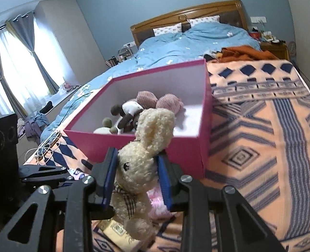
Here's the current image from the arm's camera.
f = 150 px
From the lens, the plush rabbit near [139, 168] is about 100 mm away.
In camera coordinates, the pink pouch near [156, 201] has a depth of 189 mm.
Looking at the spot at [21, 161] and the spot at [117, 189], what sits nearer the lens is the spot at [117, 189].
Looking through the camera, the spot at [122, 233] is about 167 mm away.
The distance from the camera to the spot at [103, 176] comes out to 79 mm.
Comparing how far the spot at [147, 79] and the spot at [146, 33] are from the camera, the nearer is the spot at [147, 79].
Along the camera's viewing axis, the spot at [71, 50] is 2068 mm out.
